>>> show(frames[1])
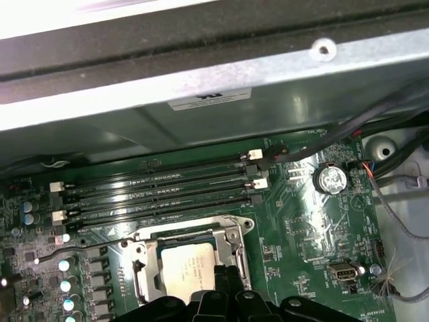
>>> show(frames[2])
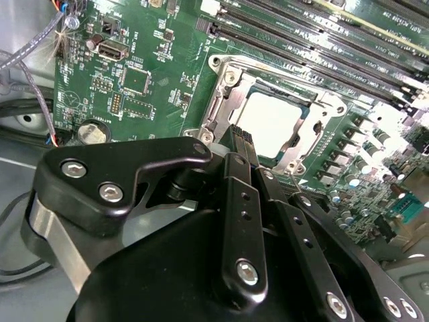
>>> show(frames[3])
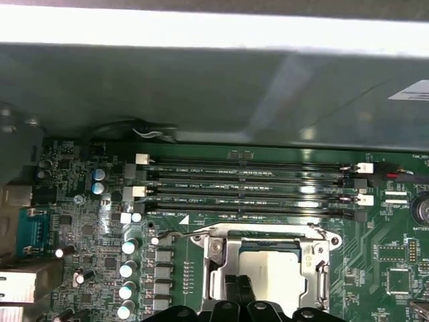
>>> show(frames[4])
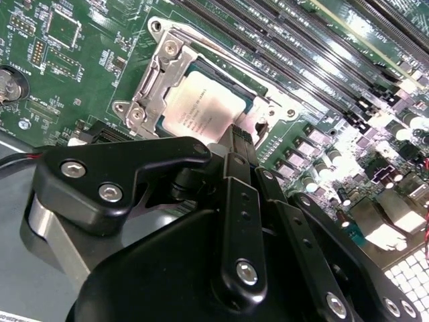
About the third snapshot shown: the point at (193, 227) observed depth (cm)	18
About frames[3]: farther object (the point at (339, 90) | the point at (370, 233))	point at (370, 233)
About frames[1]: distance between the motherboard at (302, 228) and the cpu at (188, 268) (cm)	9
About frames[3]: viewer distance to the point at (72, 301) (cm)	18
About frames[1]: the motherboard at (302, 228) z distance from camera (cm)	20
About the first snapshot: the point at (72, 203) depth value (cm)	20
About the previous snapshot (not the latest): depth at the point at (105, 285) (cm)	18
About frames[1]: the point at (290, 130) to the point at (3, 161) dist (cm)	19
